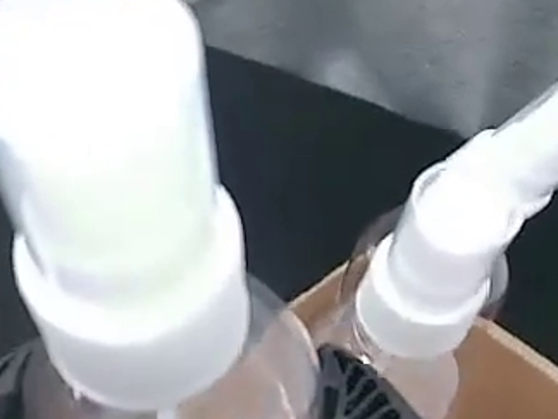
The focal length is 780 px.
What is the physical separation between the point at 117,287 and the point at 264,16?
0.333 meters

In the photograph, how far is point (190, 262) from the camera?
0.263ft

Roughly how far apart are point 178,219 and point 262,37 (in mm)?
342

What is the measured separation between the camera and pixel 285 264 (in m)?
0.312

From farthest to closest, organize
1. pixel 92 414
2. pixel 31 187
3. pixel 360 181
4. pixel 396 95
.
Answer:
pixel 396 95, pixel 360 181, pixel 92 414, pixel 31 187

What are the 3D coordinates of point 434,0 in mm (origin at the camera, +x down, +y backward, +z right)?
(-90, -355, 67)

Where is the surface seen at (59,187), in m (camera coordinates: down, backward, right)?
(-0.002, -0.065, -0.018)

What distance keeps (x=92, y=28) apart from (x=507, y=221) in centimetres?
9.1

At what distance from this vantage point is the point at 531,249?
342 millimetres

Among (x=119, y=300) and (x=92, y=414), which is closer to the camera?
(x=119, y=300)

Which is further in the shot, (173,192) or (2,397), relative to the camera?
(2,397)

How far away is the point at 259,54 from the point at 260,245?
13.2 centimetres

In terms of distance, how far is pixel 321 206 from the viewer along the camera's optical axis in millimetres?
340

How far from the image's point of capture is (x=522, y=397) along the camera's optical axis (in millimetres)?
241

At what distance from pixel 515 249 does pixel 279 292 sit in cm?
10.7

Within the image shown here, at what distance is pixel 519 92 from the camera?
0.391 meters

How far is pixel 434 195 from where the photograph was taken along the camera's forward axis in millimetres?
142

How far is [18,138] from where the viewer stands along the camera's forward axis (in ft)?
0.203

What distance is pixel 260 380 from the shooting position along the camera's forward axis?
0.110m

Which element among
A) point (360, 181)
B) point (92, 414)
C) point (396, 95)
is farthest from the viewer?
point (396, 95)

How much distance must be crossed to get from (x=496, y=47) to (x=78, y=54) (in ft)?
1.090

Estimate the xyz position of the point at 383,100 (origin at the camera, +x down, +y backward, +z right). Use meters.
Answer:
(-0.054, -0.402, 0.051)

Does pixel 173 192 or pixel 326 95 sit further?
pixel 326 95
